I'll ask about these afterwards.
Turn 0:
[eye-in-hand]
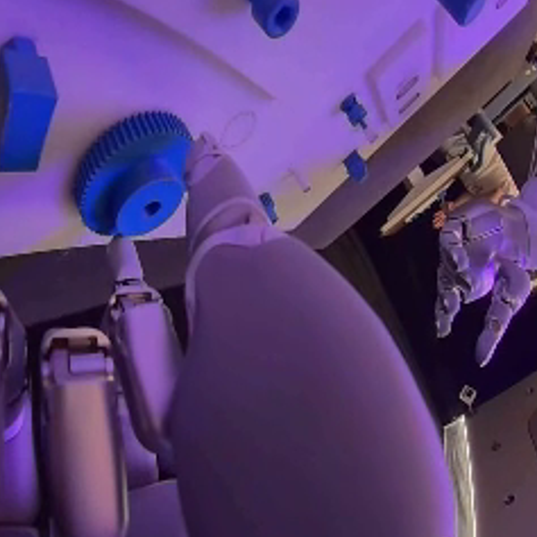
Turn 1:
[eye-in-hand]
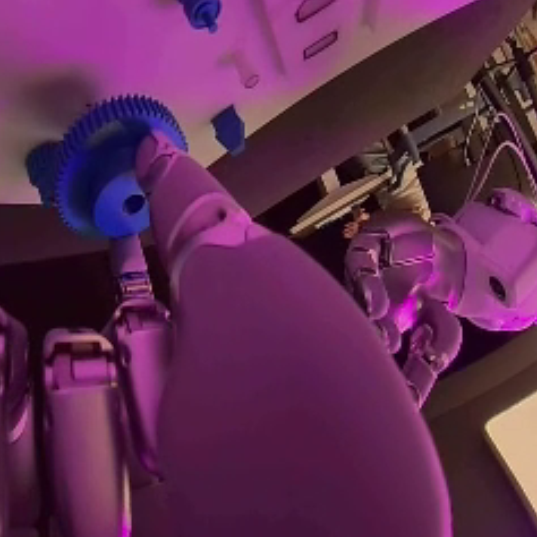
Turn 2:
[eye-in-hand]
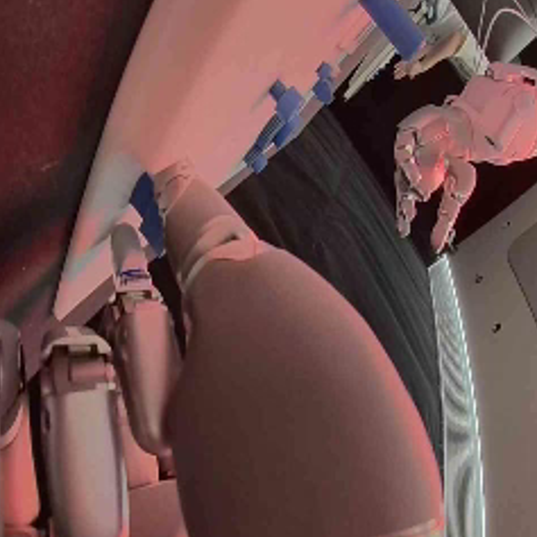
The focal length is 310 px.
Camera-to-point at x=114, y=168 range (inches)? Approx. 3.7 inches.
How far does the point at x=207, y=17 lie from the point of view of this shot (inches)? Approx. 2.5 inches.
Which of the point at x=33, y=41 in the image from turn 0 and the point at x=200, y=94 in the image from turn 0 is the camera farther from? The point at x=200, y=94 in the image from turn 0.
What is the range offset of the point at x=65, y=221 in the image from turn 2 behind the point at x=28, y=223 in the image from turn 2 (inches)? Approx. 0.8 inches.
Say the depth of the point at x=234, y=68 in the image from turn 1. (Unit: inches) Approx. 6.8 inches.
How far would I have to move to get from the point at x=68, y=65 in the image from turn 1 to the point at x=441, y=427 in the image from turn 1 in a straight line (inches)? Approx. 109.4 inches.
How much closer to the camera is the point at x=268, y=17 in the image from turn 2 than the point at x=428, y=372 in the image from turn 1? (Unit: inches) 4.8 inches.
